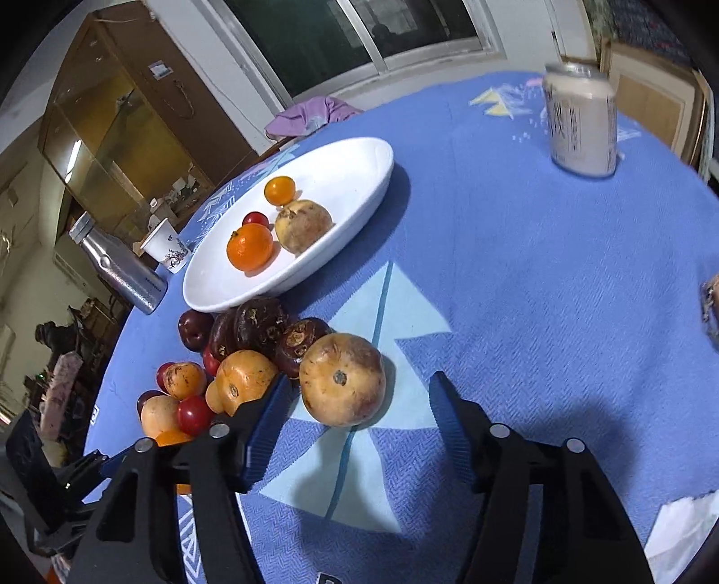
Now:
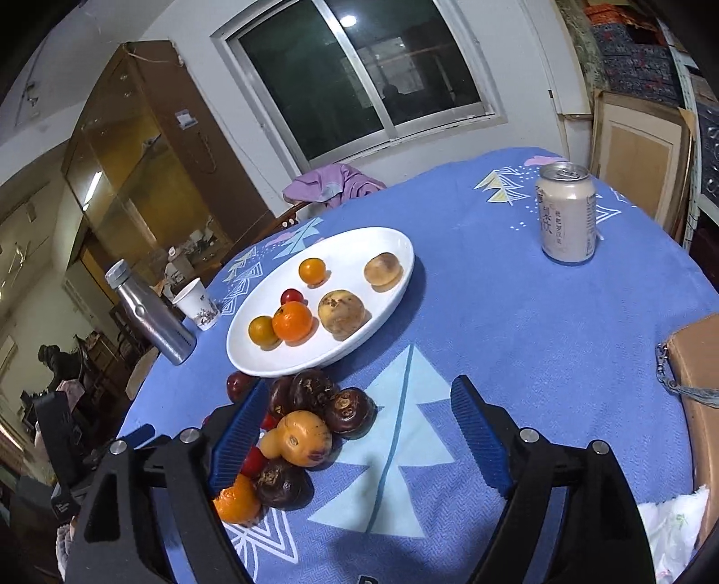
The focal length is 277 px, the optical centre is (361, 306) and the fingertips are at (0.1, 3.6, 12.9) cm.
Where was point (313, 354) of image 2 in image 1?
[265, 279]
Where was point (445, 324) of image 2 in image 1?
[434, 236]
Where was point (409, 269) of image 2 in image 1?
[386, 173]
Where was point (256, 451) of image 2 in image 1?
[203, 405]
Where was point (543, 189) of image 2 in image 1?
[552, 84]
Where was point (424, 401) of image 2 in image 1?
[405, 336]
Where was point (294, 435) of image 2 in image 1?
[234, 383]
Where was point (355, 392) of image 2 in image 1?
[312, 323]
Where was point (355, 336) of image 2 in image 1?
[313, 249]
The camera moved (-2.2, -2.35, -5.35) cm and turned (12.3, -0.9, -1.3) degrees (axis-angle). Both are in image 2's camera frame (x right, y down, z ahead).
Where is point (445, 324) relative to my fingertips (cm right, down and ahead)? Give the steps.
In image 1: (434, 236)
Lens distortion: too large to triangulate
Depth ≈ 24.6 cm
Right of the camera ≈ 7.7 cm
Down from the camera ≈ 1.6 cm
From the fingertips = (right, down, depth) − fingertips = (7.7, 1.6, 24.6) − (0.1, 3.6, 12.9) = (7.6, -2.0, 11.7) cm
Would closing now pinch that exact spot? no
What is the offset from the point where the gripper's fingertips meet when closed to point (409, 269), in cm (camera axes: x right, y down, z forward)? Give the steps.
In image 1: (386, 173)
Lens distortion: too large to triangulate
Depth ≈ 26.2 cm
Right of the camera = (x − centre x) × depth / focal length = (409 − 361) × 26.2 / 277 = 4.5 cm
Down from the camera = (y − centre y) × depth / focal length = (269 − 306) × 26.2 / 277 = -3.5 cm
From the fingertips = (right, down, depth) − fingertips = (4.5, -3.5, 26.2) − (0.1, 3.6, 12.9) = (4.4, -7.1, 13.3) cm
Would closing now pinch that exact spot? no
